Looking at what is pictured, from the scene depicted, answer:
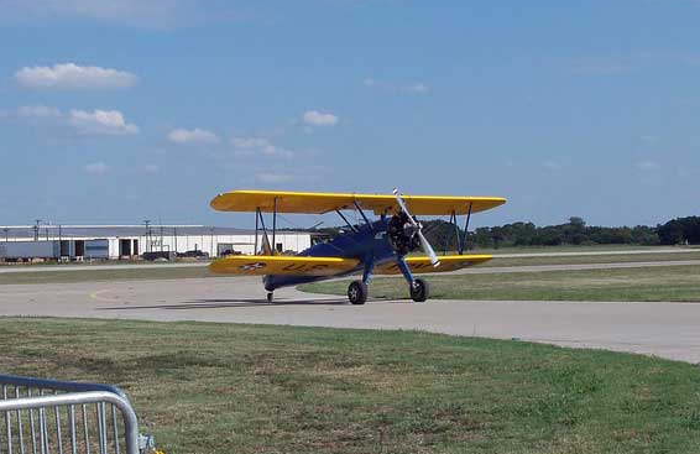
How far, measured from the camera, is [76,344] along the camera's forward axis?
1795 cm

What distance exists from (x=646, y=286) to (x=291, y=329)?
18480 mm

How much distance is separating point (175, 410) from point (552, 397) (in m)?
3.88

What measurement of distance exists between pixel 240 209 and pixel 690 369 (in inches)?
801

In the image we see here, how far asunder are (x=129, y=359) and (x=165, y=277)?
44527 mm

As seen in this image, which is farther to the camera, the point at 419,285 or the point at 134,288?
the point at 134,288

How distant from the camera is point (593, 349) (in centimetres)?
1617

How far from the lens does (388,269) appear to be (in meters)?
33.6

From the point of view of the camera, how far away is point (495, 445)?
891 centimetres

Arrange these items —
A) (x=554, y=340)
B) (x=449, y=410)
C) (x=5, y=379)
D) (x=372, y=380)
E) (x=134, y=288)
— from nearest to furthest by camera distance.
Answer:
(x=5, y=379) → (x=449, y=410) → (x=372, y=380) → (x=554, y=340) → (x=134, y=288)

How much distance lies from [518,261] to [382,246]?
140 feet

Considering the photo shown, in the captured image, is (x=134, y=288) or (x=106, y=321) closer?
(x=106, y=321)

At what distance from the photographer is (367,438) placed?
9.58 meters

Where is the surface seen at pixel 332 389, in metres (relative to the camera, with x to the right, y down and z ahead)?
(-0.20, 1.84, 12.54)

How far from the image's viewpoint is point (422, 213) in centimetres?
3656

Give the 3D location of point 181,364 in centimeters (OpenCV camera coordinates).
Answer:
(-229, 186, 1507)

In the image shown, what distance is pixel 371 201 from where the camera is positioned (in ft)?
107

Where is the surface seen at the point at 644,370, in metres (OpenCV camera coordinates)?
(3.59, 1.75, 13.29)

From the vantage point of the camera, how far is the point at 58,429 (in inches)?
210

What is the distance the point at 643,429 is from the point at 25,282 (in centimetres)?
5017

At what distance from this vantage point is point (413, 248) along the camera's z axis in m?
31.7

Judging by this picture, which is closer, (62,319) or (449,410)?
(449,410)

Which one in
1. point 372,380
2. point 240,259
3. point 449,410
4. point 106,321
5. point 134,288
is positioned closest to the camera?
point 449,410
